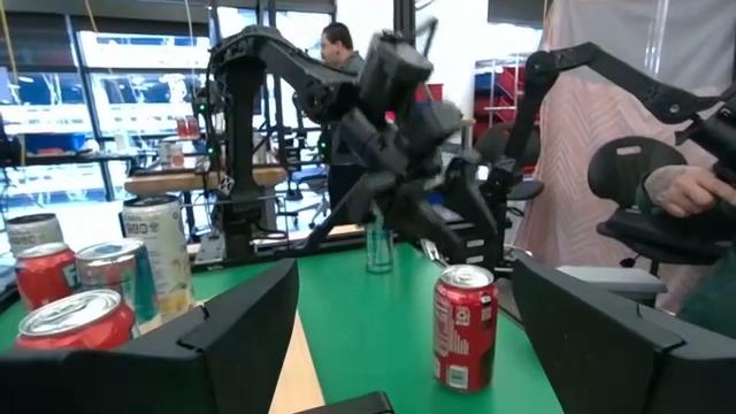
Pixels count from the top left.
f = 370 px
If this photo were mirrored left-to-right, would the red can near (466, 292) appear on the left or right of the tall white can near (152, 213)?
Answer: Left
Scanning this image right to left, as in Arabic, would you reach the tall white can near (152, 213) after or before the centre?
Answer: After
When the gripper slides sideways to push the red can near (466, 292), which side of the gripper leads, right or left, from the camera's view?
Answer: Right
